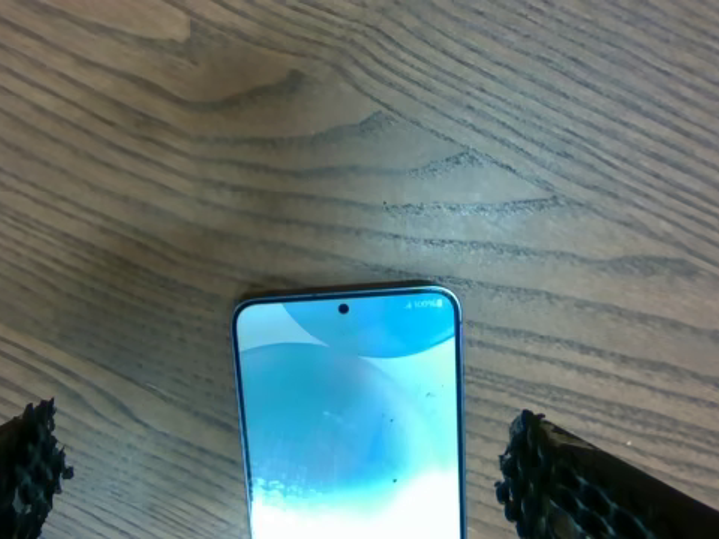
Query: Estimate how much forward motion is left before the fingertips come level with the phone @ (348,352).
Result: Around 6.4 cm
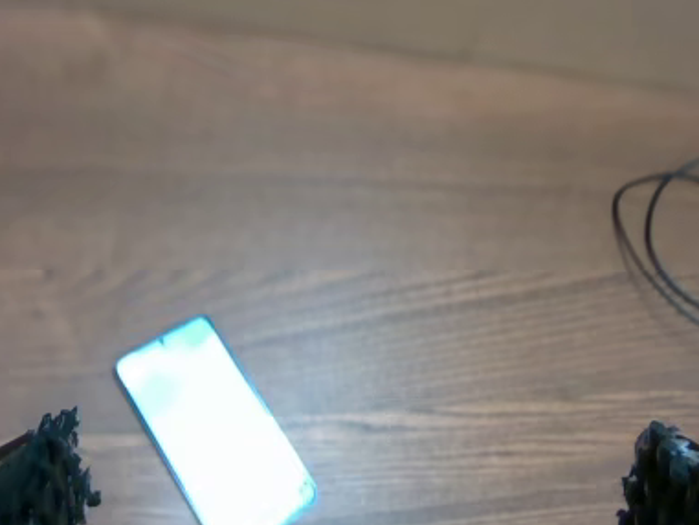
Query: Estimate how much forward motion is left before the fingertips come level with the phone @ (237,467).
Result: Around 23.2 cm
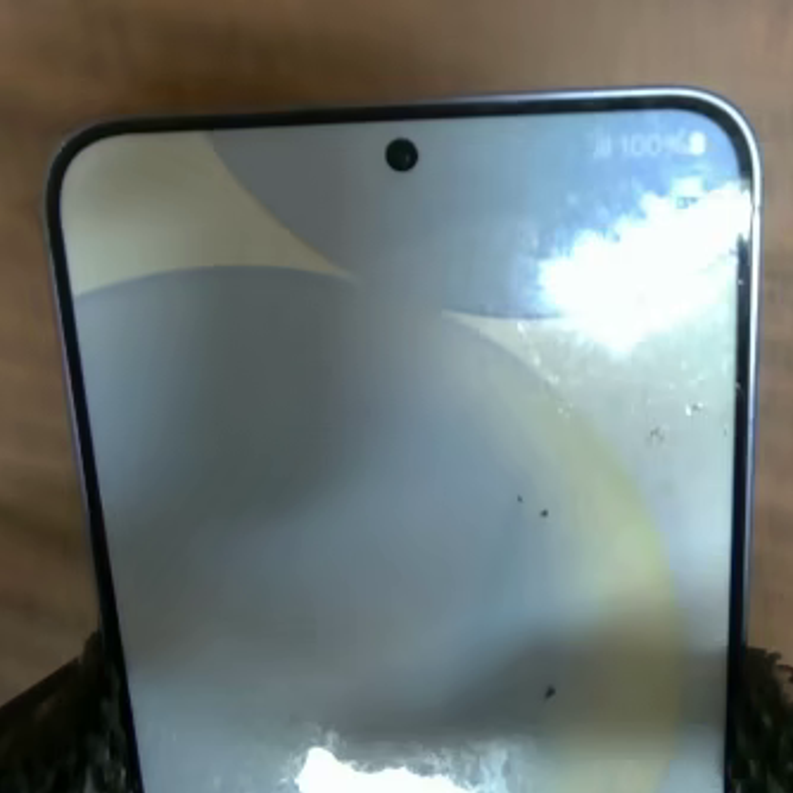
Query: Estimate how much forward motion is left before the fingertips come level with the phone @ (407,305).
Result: Around 1.1 cm
